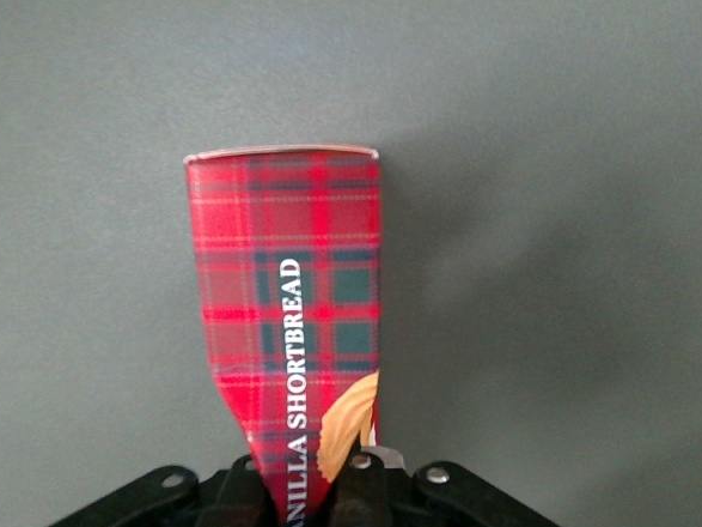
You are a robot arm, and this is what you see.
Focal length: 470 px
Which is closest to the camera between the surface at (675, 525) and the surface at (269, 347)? the surface at (269, 347)
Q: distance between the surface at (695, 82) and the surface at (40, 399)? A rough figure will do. about 0.32 m
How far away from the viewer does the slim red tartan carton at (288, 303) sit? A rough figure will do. about 0.09 m
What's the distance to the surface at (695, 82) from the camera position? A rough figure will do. about 0.18 m
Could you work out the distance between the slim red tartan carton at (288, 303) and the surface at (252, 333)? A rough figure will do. about 0.01 m
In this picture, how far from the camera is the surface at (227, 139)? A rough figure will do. about 0.19 m
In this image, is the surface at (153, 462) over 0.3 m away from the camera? no
